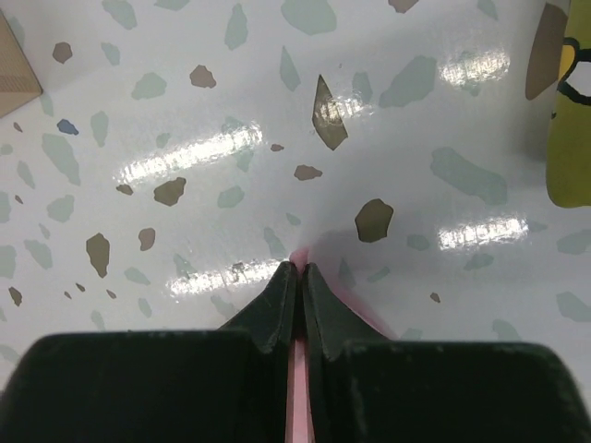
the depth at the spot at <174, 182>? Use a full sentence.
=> The distance between the lens and the spot at <174, 182> is 16.2cm.
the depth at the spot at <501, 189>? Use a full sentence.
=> The distance between the lens and the spot at <501, 189> is 13.2cm.
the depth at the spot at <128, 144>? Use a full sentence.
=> The distance between the lens and the spot at <128, 144> is 16.1cm.
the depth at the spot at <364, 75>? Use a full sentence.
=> The distance between the lens and the spot at <364, 75> is 13.0cm.
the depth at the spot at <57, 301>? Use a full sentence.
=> The distance between the lens and the spot at <57, 301> is 20.4cm.
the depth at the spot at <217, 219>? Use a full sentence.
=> The distance between the lens and the spot at <217, 219> is 16.3cm.
